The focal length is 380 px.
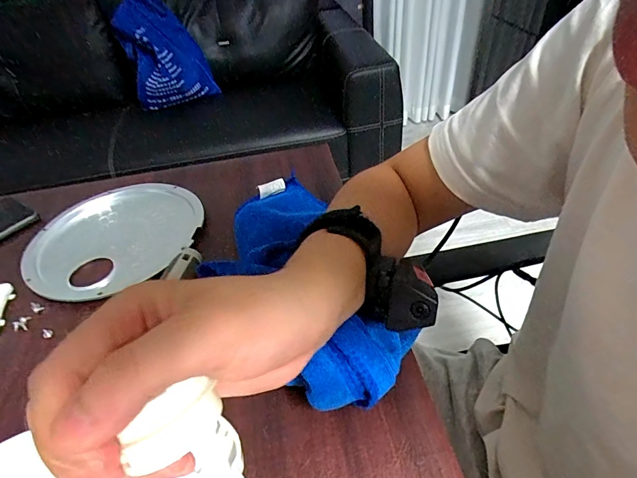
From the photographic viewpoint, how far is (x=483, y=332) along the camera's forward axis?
1174 mm

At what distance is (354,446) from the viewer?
0.247 meters

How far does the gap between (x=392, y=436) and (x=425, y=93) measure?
2.148 m

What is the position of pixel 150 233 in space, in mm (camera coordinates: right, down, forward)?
(-186, -6, 418)

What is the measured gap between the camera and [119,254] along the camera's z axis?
15.61 inches

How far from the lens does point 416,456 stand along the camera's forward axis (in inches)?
9.43

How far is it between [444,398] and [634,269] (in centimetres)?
31.8

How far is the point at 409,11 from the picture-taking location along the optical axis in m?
1.907

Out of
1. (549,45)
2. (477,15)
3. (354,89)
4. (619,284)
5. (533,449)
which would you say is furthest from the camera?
(477,15)

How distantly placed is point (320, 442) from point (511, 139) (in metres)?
0.248

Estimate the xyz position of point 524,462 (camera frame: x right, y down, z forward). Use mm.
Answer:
(192, 208, 351)

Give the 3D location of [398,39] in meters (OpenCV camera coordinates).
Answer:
(0.413, -1.033, 1.953)

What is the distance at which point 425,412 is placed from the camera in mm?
258

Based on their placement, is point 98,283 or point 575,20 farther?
point 98,283

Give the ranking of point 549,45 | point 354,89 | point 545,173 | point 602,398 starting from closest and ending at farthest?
point 602,398
point 549,45
point 545,173
point 354,89

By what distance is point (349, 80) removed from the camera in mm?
1199

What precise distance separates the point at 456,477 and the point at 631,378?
11.3cm

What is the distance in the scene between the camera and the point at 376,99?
1.306m

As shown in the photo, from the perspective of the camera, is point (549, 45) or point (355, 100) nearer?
point (549, 45)

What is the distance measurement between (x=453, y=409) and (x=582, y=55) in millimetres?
378

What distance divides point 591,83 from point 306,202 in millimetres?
255

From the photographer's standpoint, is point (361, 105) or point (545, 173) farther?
point (361, 105)

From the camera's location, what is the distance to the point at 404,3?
6.210ft
